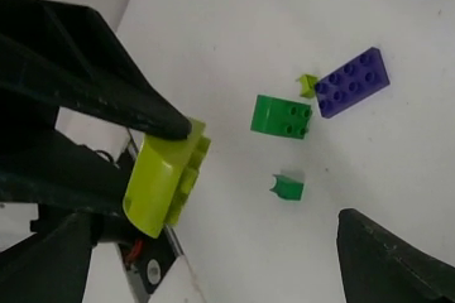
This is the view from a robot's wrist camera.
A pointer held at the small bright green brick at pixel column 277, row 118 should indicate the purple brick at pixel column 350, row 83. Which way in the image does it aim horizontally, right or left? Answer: Right.
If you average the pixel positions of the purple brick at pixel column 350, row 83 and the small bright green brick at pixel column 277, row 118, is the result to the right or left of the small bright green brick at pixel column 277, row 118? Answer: Right.
